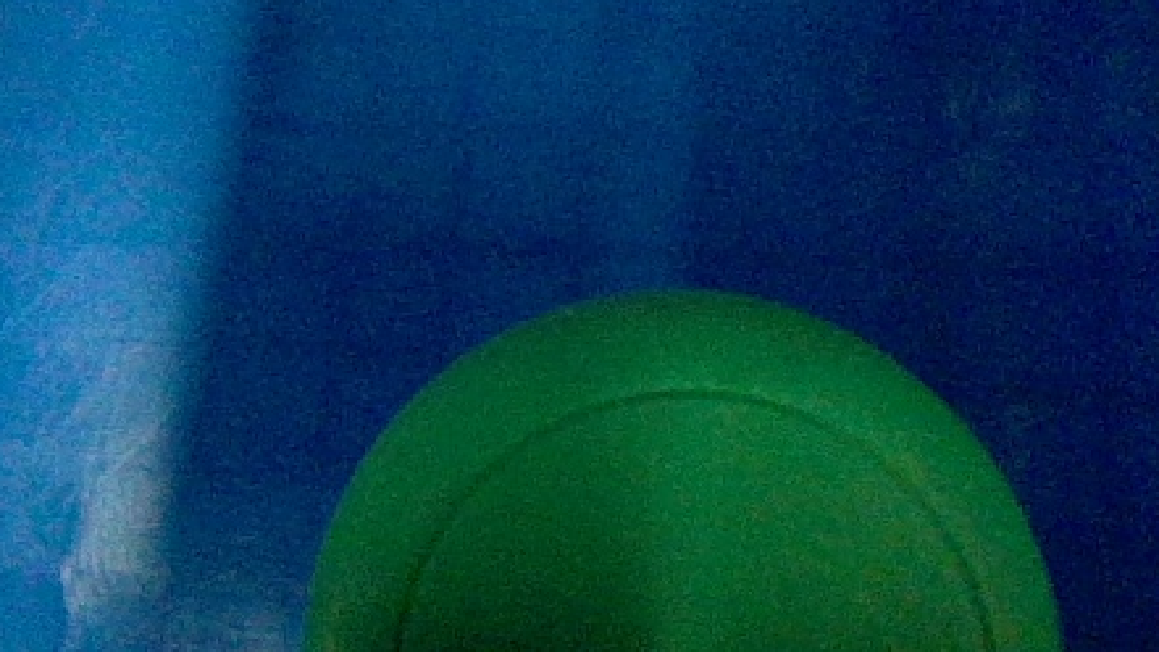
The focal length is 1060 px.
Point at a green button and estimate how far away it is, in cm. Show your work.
Position in the image: (684, 621)
Opposite edges: (311, 599), (1052, 599)
Apparent span = 1052 - 311 = 741 px
Physical span ≈ 4.6 cm
Distance from the camera = focal length * physical span / apparent span = 1060 * 4.6 / 741 = 6.6 cm
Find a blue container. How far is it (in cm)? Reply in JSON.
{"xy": [40, 303], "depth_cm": 28.9}
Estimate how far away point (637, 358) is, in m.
0.064
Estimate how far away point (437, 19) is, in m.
0.288
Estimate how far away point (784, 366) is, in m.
0.064
